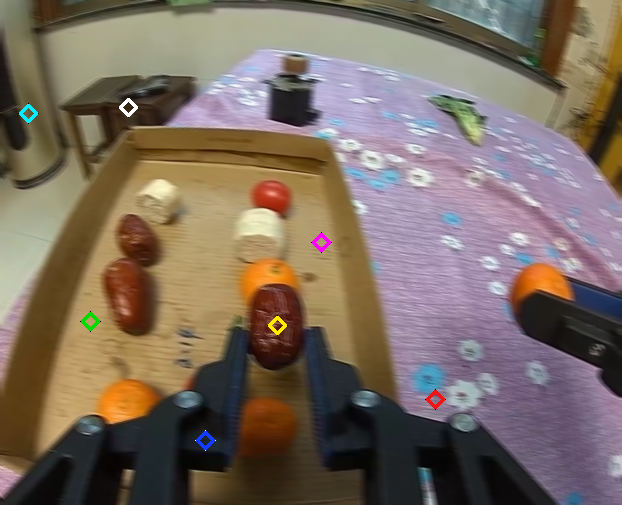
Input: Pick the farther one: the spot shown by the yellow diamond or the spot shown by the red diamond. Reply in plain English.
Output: The spot shown by the red diamond lies farther out.
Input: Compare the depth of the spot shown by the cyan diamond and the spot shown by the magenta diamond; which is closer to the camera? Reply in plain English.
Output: The spot shown by the magenta diamond is closest.
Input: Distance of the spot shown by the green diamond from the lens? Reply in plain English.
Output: Its depth is about 174 mm.
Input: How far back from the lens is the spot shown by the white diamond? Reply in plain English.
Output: Depth: 1071 mm.
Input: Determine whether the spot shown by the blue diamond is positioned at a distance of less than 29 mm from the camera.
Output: No.
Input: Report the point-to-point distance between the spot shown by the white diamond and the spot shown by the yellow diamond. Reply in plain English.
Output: I'd say 1341 mm.
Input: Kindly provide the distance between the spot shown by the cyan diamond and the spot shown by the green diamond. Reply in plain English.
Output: Estimated: 1781 mm.
